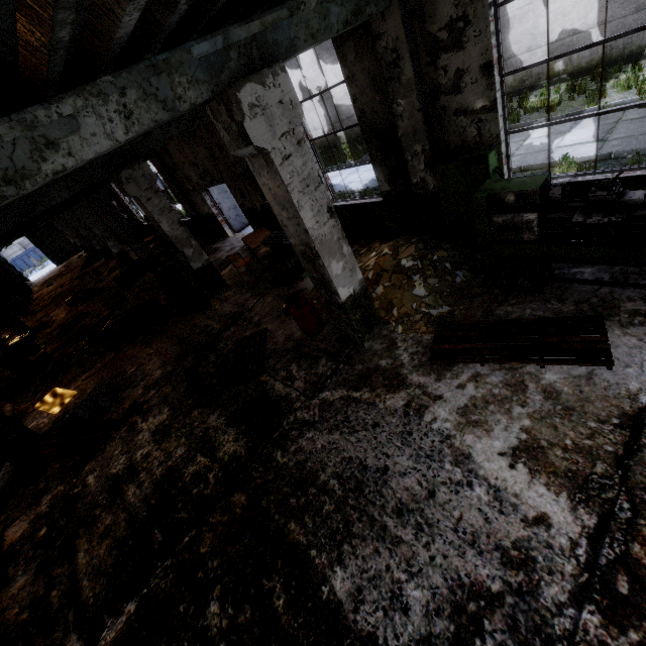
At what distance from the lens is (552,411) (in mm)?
3510

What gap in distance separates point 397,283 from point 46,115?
4.87 metres

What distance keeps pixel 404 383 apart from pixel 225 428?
10.1 ft

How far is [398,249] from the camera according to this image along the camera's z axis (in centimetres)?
612

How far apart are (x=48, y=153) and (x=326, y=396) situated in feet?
13.6

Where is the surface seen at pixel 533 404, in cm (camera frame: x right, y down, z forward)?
(238, 92, 365)

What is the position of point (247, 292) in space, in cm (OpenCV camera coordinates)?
(-214, -88, 919)

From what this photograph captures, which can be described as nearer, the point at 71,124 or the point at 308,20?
the point at 71,124

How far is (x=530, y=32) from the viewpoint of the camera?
11.2m

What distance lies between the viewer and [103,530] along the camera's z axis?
490 centimetres

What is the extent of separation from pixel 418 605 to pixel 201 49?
5324mm

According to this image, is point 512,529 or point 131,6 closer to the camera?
point 131,6

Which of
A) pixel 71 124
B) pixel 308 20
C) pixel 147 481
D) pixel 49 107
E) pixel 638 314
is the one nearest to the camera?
pixel 49 107

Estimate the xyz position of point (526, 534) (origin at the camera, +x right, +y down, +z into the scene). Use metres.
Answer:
(1.80, 1.87, 2.85)

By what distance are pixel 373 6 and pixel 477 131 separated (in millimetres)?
2286

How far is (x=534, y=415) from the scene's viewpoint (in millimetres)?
3557

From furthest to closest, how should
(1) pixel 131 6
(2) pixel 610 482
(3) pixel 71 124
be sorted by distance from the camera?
1. (2) pixel 610 482
2. (3) pixel 71 124
3. (1) pixel 131 6

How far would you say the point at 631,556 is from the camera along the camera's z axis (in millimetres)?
2500

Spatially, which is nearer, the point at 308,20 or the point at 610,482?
the point at 610,482

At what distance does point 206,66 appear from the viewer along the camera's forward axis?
3078 mm

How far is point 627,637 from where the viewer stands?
2234 millimetres

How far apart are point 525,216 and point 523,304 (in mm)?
1278

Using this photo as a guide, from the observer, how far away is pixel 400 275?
5.80m
